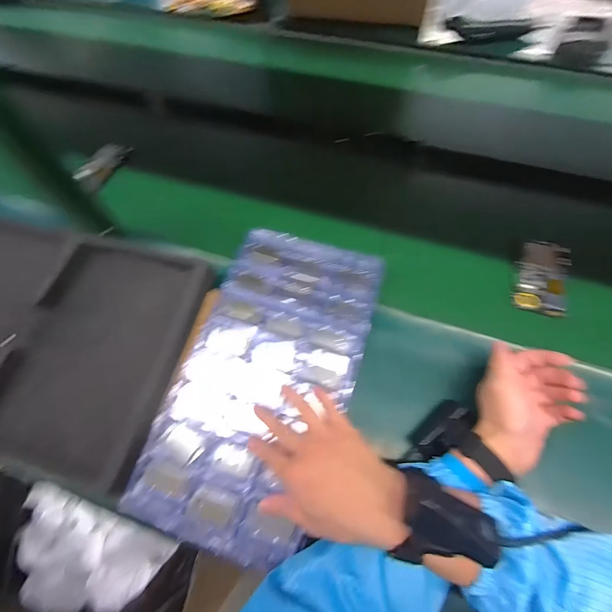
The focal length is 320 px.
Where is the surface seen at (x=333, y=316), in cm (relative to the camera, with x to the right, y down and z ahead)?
(3.8, 1.4, 43.5)

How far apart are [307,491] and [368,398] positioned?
0.163 m

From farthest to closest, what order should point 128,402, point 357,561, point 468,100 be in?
1. point 468,100
2. point 128,402
3. point 357,561

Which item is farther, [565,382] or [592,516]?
[592,516]

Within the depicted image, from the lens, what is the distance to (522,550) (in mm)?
236

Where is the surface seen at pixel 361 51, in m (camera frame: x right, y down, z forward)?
(0.133, -0.602, 0.761)

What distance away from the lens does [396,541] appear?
0.846 ft

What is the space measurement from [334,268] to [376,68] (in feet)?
2.004

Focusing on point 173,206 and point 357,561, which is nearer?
point 357,561

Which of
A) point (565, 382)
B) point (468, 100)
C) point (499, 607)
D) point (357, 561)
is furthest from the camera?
point (468, 100)

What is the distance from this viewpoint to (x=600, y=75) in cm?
66.2

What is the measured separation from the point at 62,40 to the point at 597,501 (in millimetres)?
1526

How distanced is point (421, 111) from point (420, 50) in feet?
0.402

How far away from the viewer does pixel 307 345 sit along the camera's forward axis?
0.423 m

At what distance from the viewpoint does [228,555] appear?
33.1 centimetres

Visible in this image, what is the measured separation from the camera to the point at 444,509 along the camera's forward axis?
221 millimetres

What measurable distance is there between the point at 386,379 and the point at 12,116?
534 mm

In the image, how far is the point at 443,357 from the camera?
1.323ft

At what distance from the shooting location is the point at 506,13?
2.566 ft

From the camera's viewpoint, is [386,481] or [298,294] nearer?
[386,481]

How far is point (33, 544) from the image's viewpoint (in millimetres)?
627

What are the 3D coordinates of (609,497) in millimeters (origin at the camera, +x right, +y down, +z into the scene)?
(415, 263, 436)

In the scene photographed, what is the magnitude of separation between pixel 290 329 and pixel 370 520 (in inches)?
9.16
